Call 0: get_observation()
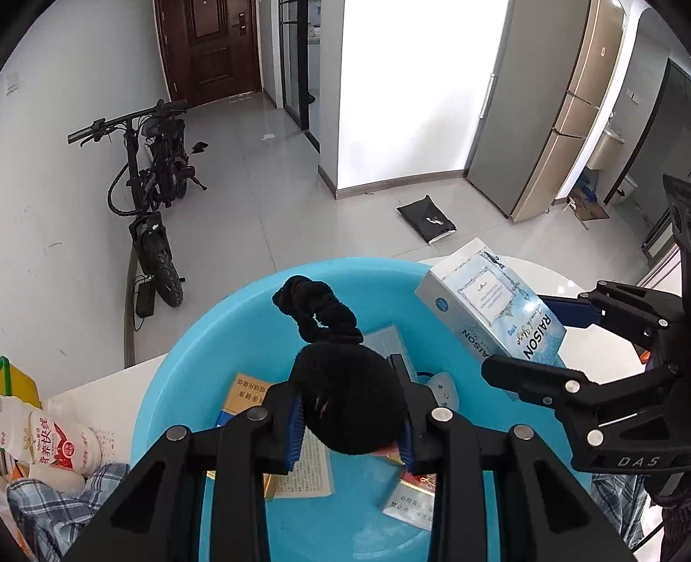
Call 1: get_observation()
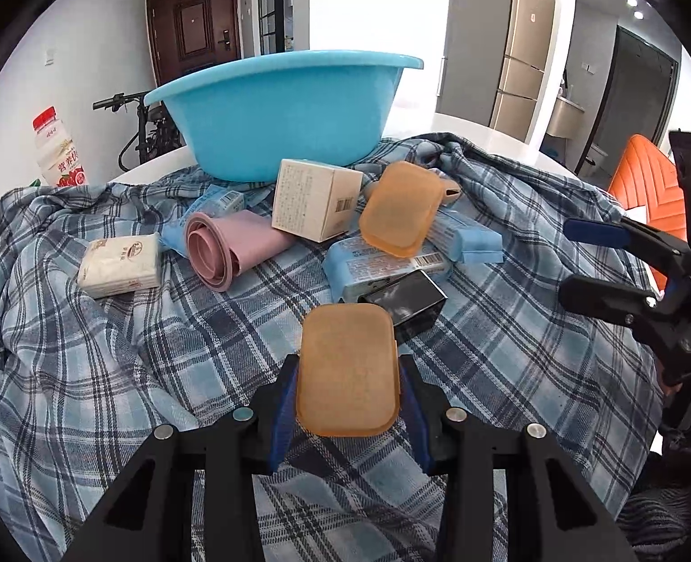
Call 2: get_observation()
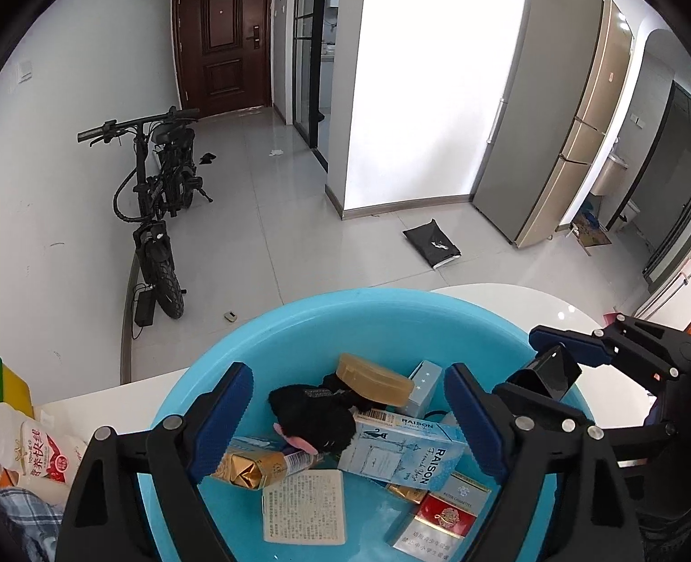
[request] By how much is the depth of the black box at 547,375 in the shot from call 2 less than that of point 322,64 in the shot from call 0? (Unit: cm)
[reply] 96.1 cm
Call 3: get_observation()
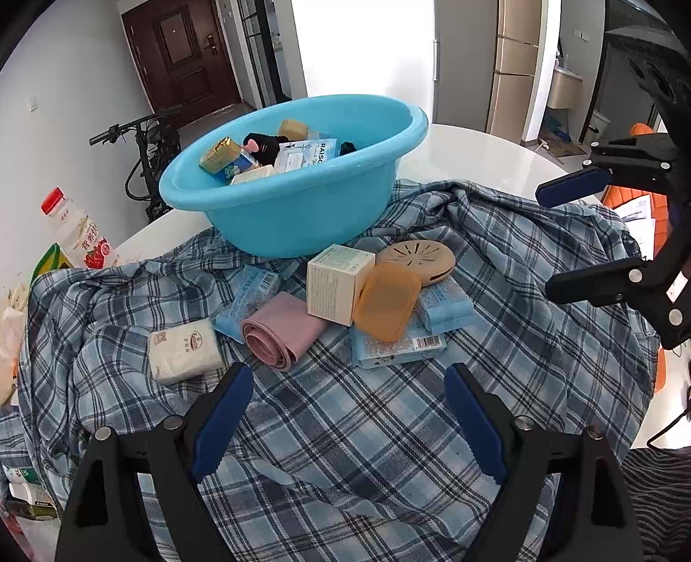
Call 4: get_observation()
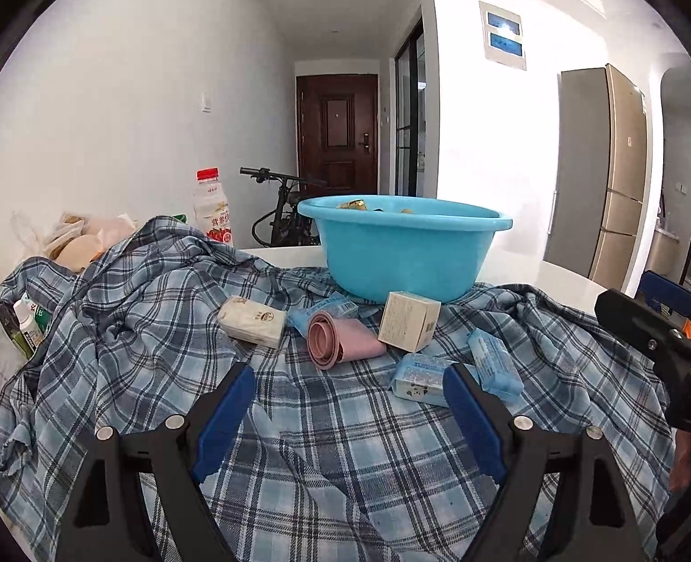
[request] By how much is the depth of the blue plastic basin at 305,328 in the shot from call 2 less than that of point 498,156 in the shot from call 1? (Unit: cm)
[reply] 8.1 cm
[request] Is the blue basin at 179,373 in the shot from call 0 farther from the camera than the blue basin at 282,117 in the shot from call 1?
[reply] no
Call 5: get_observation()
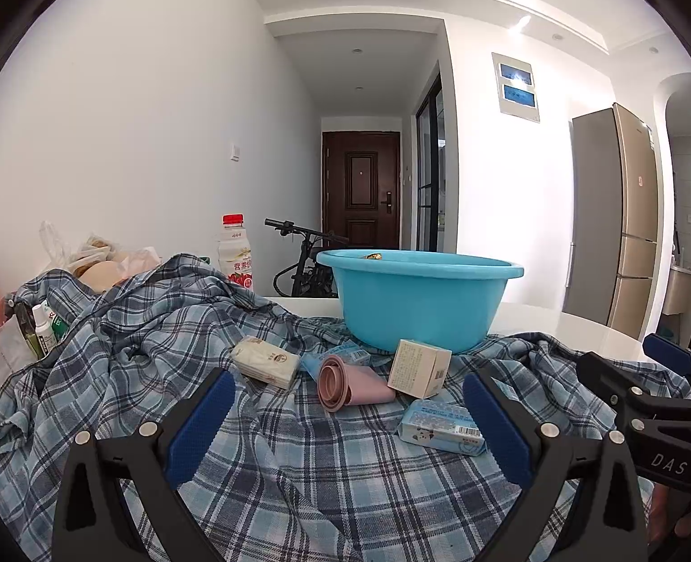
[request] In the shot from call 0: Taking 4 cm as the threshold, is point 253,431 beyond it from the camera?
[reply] yes
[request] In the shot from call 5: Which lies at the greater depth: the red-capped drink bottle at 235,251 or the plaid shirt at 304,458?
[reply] the red-capped drink bottle
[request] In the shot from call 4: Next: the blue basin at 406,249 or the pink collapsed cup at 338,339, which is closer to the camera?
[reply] the pink collapsed cup
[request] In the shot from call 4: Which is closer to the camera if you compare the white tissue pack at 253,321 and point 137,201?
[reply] the white tissue pack at 253,321
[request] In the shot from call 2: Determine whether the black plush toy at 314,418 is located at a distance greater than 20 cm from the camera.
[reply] no
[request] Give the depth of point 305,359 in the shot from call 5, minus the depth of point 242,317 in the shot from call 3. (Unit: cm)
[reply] 5.9 cm
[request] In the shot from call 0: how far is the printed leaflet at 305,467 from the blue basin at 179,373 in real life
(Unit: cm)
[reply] 10.9 cm
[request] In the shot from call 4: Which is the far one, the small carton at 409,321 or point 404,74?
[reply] point 404,74
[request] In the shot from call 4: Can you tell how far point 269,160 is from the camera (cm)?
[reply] 237.8 cm
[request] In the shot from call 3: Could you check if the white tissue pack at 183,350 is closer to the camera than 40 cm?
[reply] yes
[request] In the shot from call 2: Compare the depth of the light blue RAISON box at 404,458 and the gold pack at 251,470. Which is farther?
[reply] the light blue RAISON box
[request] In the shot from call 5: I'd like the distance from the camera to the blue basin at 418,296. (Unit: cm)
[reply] 28.6 cm
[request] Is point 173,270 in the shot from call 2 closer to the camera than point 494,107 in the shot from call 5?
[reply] yes
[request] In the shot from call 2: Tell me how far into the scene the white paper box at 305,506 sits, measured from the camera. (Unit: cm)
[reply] 13.9 cm
